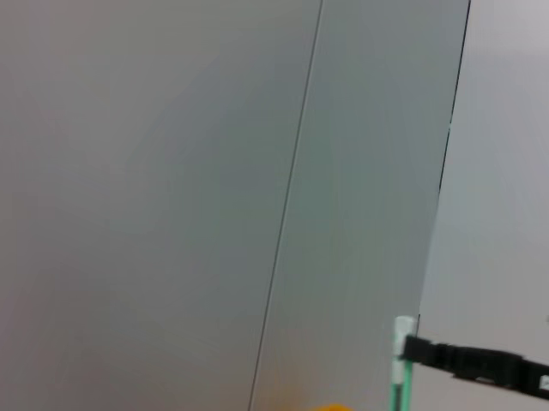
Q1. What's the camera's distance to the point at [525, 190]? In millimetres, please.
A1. Maybe 813 millimetres.

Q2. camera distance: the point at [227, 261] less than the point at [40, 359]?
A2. no

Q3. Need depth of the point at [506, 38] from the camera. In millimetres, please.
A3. 867 millimetres or so.

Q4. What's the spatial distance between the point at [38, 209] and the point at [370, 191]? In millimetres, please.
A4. My estimate is 460 millimetres.

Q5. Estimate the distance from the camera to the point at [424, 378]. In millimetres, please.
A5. Close to 860 millimetres.

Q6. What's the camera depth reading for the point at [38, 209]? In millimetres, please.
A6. The camera is 348 millimetres from the point at [38, 209].

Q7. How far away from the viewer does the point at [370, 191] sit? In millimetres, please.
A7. Looks like 706 millimetres.

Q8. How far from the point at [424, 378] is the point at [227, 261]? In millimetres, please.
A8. Straight line: 517 millimetres.

